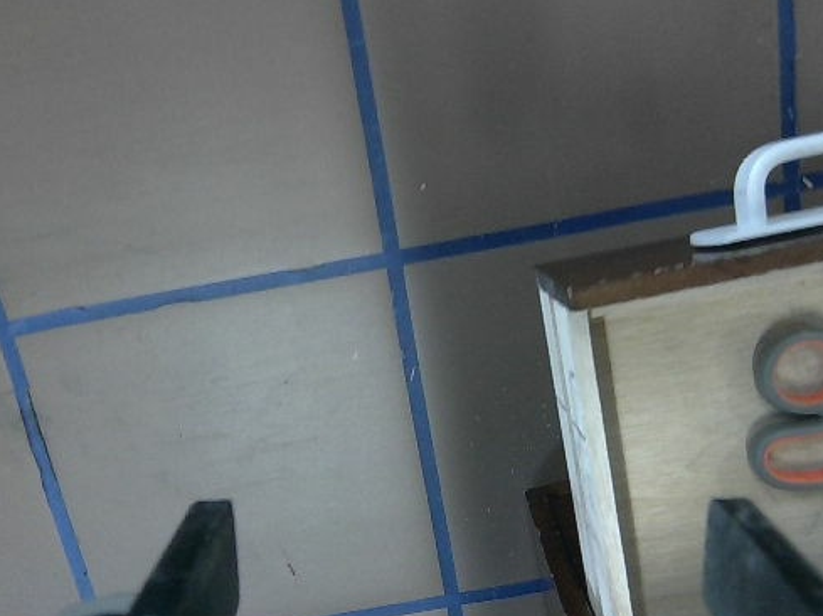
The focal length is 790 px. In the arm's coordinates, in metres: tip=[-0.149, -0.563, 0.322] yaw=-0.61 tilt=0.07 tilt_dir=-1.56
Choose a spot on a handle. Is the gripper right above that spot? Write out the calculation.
Handle: pixel (795, 451)
Going straight down, the gripper lands at: (421, 239)
Offset right in the picture ≈ 0.173 m
Offset up in the picture ≈ -0.085 m
Picture right, in the arm's axes = (cos(yaw), sin(yaw)) = (cos(-0.61), sin(-0.61)) = (0.820, -0.573)
Picture up, in the arm's axes = (-sin(yaw), cos(yaw)) = (0.573, 0.820)
Move = offset right * picture right + offset up * picture up = 0.173 * (0.820, -0.573) + (-0.085) * (0.573, 0.820) = (0.093, -0.169) m
Goal = tip + move = (-0.149, -0.563) + (0.093, -0.169) = (-0.056, -0.732) m
Distance to move = sqrt(0.093^2 + (-0.169)^2) = 0.193 m
Lined up (within 0.02 m)? 0.193 >= 0.02, so no
